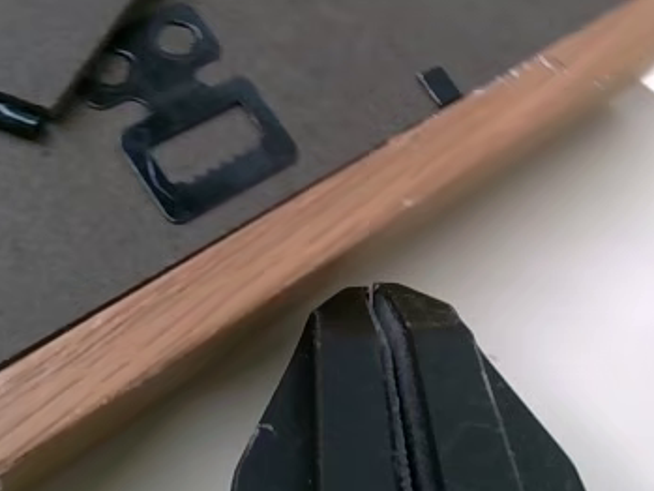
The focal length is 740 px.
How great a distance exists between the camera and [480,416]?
0.069 meters

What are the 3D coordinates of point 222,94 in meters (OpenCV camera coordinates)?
(-0.015, -0.022, 0.107)

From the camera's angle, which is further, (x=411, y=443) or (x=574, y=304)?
(x=574, y=304)

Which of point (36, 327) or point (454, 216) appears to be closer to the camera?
point (36, 327)

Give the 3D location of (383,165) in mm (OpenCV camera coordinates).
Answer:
(8, -11, 103)

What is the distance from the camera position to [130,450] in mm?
97

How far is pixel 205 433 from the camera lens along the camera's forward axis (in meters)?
0.101

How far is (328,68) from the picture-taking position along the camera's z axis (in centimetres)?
11.3

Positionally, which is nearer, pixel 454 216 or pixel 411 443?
pixel 411 443

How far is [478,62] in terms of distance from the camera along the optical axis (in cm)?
11.6

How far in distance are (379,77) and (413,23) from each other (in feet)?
0.043

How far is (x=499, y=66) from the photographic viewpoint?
11.6cm

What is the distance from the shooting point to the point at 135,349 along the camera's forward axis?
0.086 metres

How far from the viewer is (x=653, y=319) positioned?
0.400 feet

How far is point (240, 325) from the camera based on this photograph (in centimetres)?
9.2

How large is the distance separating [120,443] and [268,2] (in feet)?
0.230

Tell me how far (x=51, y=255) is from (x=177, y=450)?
3.1 centimetres

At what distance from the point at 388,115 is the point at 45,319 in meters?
0.056

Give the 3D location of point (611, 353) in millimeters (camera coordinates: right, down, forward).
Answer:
(45, 17, 118)

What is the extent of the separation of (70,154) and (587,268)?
0.084 m

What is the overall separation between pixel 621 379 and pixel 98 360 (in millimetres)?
79
